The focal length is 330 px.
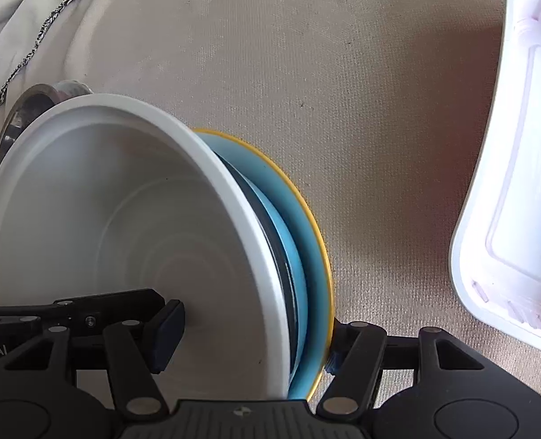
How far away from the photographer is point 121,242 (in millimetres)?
139

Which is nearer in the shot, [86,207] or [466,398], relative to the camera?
[466,398]

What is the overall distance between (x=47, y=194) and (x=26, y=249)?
2.7 cm

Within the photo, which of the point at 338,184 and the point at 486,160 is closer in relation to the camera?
the point at 486,160

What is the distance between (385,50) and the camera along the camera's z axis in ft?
0.542

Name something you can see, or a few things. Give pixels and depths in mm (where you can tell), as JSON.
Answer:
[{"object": "white plastic tray", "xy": [533, 222]}, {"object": "blue plate", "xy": [309, 263], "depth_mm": 102}]

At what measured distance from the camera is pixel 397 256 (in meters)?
0.167

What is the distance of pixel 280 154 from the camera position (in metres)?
0.192

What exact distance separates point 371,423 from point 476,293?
107 millimetres

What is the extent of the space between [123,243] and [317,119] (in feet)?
0.401

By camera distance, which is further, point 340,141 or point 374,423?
point 340,141

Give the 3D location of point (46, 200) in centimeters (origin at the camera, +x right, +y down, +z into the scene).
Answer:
(-9.0, -0.9, 11.3)

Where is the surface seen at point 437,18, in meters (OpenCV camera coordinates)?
(0.100, -0.116, 0.151)

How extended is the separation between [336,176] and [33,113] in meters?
0.251

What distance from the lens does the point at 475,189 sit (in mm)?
107

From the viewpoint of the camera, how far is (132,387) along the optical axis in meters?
0.058

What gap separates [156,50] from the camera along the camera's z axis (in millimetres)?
234

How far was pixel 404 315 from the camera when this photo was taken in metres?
0.166
